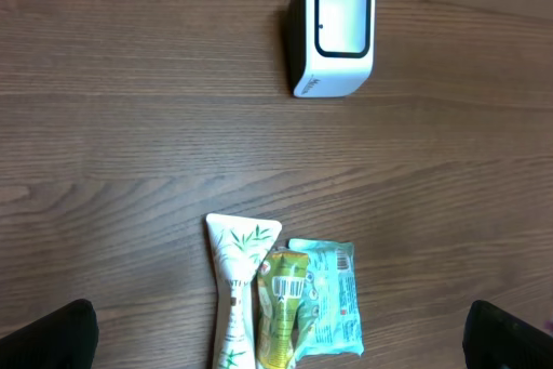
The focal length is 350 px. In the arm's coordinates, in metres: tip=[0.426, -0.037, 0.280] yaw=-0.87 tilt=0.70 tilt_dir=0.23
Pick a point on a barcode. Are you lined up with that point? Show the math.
Barcode: at (288, 286)
Where the gripper would land, going straight down: (171, 268)
Error right in the image ≈ 0.106 m
Error up in the image ≈ -0.014 m
Image right, in the arm's axes = (cos(yaw), sin(yaw)) = (cos(-0.87), sin(-0.87)) = (0.645, -0.764)
Image up, in the arm's axes = (-sin(yaw), cos(yaw)) = (0.764, 0.645)
Move = error right × image right + error up × image up = 0.106 × (0.645, -0.764) + (-0.014) × (0.764, 0.645) = (0.058, -0.090) m
Target = tip + move = (0.426, -0.037) + (0.058, -0.090) = (0.484, -0.127) m
Length of the move = √(0.058² + (-0.090)²) = 0.107 m
Lined up (within 0.02 m)? 0.107 ≥ 0.02, so no
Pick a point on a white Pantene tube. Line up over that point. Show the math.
White Pantene tube: at (243, 237)
Where the gripper would land, going straight down: (171, 268)
Error right in the image ≈ 0.069 m
Error up in the image ≈ 0.034 m
Image right, in the arm's axes = (cos(yaw), sin(yaw)) = (cos(-0.87), sin(-0.87)) = (0.645, -0.764)
Image up, in the arm's axes = (-sin(yaw), cos(yaw)) = (0.764, 0.645)
Move = error right × image right + error up × image up = 0.069 × (0.645, -0.764) + 0.034 × (0.764, 0.645) = (0.070, -0.031) m
Target = tip + move = (0.426, -0.037) + (0.070, -0.031) = (0.496, -0.068) m
Length of the move = √(0.070² + (-0.031)²) = 0.077 m
Lined up before moving (within 0.02 m)? 0.077 ≥ 0.02, so no
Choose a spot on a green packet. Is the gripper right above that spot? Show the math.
Green packet: at (329, 324)
Where the gripper would land, going straight down: (171, 268)
Error right in the image ≈ 0.161 m
Error up in the image ≈ -0.056 m
Image right, in the arm's axes = (cos(yaw), sin(yaw)) = (cos(-0.87), sin(-0.87)) = (0.645, -0.764)
Image up, in the arm's axes = (-sin(yaw), cos(yaw)) = (0.764, 0.645)
Move = error right × image right + error up × image up = 0.161 × (0.645, -0.764) + (-0.056) × (0.764, 0.645) = (0.061, -0.159) m
Target = tip + move = (0.426, -0.037) + (0.061, -0.159) = (0.487, -0.196) m
Length of the move = √(0.061² + (-0.159)²) = 0.170 m
Lined up (within 0.02 m)? 0.170 ≥ 0.02, so no
